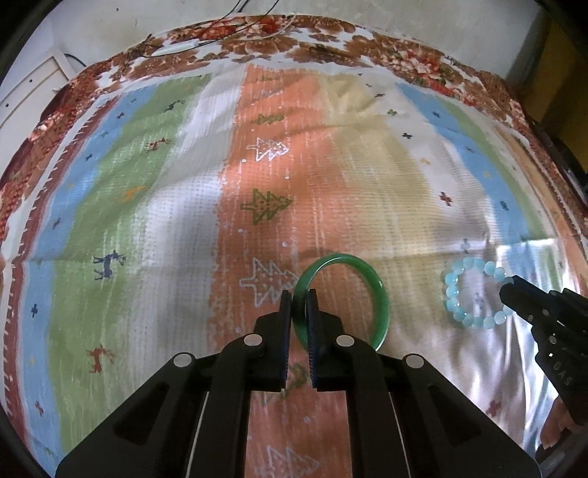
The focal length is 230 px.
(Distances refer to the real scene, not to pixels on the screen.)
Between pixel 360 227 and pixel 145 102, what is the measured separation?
0.41m

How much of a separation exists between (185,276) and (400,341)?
0.17m

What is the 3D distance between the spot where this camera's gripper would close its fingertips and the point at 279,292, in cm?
2.8

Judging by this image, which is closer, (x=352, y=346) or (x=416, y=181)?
(x=352, y=346)

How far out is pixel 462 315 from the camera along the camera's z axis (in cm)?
15.0

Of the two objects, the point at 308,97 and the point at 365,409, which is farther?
the point at 308,97

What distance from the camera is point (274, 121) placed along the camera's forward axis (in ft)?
0.81

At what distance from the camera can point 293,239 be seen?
17.5cm

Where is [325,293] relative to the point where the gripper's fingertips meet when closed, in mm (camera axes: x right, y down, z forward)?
(20, 1, 27)

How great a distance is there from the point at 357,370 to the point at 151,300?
0.482ft

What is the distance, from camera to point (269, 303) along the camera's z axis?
0.15m

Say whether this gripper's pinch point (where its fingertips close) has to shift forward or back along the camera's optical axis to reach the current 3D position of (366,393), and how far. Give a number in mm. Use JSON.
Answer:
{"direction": "back", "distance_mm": 78}

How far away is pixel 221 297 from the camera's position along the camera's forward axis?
0.15 metres

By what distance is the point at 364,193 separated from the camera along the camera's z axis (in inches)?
7.90

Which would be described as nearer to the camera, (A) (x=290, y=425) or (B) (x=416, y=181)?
(A) (x=290, y=425)

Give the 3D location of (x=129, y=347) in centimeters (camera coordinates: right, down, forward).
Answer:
(-12.2, 7.6, 11.6)

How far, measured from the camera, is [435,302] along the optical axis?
6.12 inches

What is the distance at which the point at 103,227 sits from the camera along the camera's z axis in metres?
0.16

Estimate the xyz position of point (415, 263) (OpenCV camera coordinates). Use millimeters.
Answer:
(98, 18, 170)

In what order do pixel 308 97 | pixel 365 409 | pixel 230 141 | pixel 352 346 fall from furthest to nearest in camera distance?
pixel 308 97, pixel 230 141, pixel 352 346, pixel 365 409

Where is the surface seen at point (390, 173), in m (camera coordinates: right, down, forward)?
(0.098, -0.073, 0.218)

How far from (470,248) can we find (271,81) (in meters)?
0.37

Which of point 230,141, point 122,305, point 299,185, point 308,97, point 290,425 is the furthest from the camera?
point 308,97

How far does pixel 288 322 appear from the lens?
9.1 centimetres

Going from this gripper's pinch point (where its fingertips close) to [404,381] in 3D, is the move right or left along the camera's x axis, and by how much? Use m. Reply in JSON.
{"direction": "right", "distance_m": 0.035}

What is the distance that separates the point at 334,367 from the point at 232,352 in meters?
0.04

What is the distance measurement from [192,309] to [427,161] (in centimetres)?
29.7
